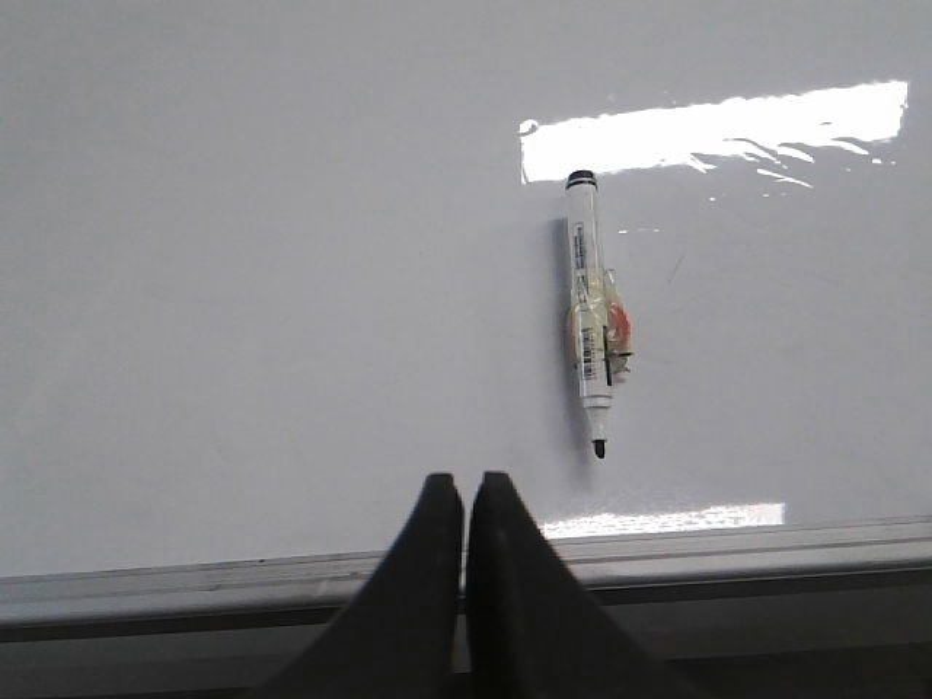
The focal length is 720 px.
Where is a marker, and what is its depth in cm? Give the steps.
Location: (600, 326)
Opposite edges: (589, 171), (607, 437)
Apparent size = sqrt((607 - 589)^2 + (437 - 171)^2) = 267 px
Actual size: about 12.6 cm
Depth = focal length * actual size / apparent size = 720 * 12.6 / 267 = 34.0 cm
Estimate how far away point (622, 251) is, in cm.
36.0
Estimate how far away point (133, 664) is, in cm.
31.9
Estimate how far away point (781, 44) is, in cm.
39.6
